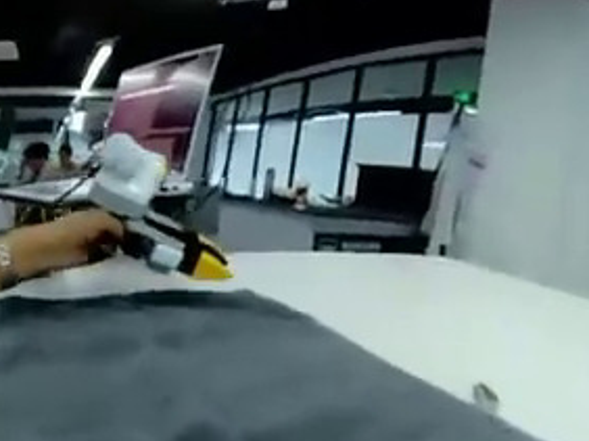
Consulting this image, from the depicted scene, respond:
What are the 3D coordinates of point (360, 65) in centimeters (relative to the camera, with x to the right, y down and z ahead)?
(66.8, -179.8, 485.7)

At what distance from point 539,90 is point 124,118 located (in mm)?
2580

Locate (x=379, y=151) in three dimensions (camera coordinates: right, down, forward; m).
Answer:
(0.866, -0.748, 4.641)

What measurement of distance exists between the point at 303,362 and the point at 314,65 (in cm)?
538.4

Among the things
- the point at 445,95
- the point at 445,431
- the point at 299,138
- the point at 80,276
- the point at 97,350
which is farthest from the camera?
the point at 299,138

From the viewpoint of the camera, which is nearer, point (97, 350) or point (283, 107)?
point (97, 350)

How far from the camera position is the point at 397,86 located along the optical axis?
175.33 inches

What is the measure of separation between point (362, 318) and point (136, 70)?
721 millimetres

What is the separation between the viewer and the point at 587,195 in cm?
228.7

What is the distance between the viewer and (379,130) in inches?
183.43

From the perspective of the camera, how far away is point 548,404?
0.990ft

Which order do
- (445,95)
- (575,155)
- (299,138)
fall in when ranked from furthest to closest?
(299,138) > (445,95) > (575,155)

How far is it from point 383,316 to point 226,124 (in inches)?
264.00

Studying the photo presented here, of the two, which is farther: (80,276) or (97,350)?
(80,276)

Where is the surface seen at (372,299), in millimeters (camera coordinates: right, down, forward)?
(109, 110, 605)

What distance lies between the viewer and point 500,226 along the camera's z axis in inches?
104.60

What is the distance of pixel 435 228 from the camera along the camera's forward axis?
8.793 ft

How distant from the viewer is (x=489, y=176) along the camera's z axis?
274.0 centimetres

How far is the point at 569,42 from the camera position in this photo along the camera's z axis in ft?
7.71

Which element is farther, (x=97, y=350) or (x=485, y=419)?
(x=97, y=350)

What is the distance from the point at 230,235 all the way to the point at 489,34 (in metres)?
2.37

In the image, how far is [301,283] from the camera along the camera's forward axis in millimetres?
682

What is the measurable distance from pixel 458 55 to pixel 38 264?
4.18 m
